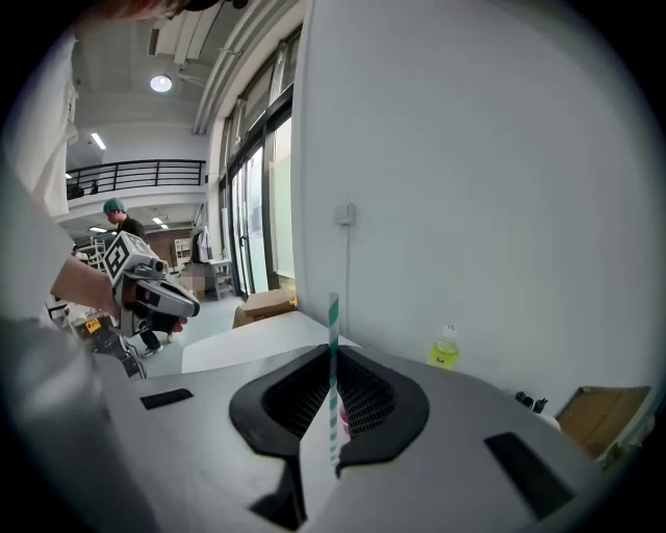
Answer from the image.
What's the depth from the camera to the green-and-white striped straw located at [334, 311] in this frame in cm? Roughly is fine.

Around 11 cm.

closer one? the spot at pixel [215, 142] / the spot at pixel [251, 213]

The spot at pixel [251, 213].

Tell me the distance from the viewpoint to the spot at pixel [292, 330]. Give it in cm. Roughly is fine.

Around 65 cm.

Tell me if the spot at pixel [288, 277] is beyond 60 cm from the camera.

Yes.

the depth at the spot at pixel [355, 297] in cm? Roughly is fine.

Around 67 cm.

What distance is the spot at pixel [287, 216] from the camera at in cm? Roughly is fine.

Around 140 cm.

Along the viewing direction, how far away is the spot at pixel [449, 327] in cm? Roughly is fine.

Around 27 cm.

